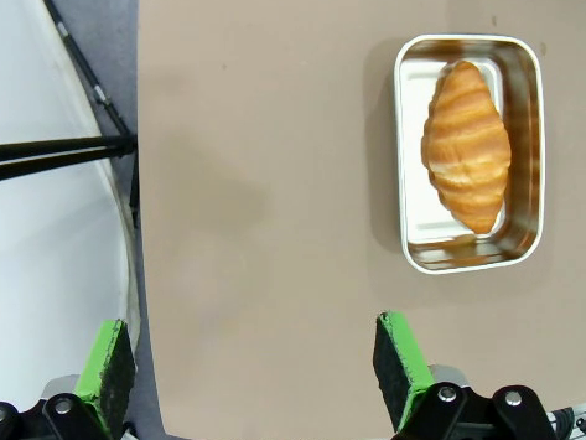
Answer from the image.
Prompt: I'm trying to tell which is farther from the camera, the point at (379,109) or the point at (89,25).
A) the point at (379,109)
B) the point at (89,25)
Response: B

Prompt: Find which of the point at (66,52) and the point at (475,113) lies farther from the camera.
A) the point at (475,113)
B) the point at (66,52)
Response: B

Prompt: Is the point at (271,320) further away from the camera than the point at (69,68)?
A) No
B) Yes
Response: A

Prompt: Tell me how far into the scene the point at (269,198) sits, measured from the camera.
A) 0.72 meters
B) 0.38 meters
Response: B

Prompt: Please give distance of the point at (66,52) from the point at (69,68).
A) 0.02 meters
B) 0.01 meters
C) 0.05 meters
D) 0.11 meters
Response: C

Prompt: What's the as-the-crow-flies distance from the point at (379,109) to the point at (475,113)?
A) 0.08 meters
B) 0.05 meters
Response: A

